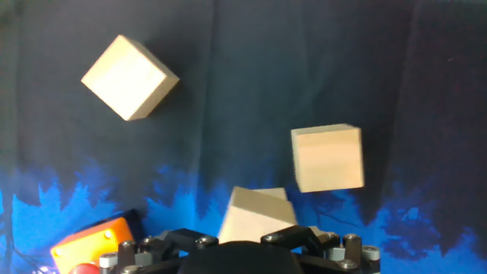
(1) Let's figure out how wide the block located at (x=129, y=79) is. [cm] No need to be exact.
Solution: 7 centimetres.
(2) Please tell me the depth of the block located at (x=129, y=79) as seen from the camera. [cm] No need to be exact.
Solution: 34 centimetres.
